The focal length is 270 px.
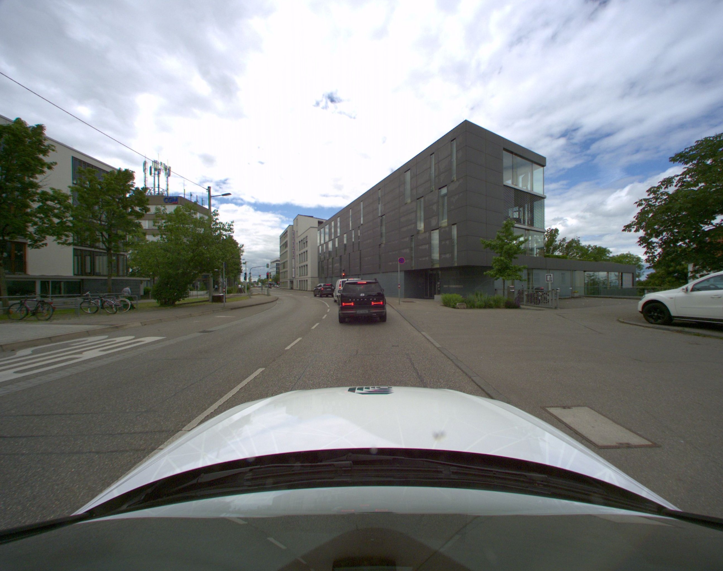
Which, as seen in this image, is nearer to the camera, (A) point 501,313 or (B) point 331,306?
(A) point 501,313

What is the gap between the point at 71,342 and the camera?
25.1 feet

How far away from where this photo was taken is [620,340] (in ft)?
22.0

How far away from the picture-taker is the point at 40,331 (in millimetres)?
8328

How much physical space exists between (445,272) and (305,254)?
46904mm

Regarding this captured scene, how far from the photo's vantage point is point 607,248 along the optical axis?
67107 mm

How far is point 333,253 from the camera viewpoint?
46.9 meters

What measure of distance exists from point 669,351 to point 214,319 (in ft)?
50.5

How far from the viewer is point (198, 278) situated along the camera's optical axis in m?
19.9

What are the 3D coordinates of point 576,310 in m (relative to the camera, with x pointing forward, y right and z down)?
(15.05, 11.65, 1.44)

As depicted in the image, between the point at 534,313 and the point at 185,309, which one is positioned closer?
the point at 534,313

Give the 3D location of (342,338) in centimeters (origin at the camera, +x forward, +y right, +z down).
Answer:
(764, -67, 152)

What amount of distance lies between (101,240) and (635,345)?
29.9 meters

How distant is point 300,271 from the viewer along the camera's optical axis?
73.9 m

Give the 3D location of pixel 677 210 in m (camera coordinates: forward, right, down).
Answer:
(10.59, 12.16, -2.83)

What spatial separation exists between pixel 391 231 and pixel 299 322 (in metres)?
20.2

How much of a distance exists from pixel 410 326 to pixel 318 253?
2173 inches

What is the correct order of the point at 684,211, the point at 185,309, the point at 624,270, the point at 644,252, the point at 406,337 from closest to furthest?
the point at 406,337 → the point at 684,211 → the point at 644,252 → the point at 185,309 → the point at 624,270

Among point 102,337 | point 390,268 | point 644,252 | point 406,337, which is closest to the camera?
point 406,337

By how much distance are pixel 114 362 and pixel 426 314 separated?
1063 centimetres

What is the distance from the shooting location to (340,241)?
143 feet

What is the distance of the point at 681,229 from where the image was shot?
31.2 ft

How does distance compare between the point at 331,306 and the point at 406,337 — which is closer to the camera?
the point at 406,337
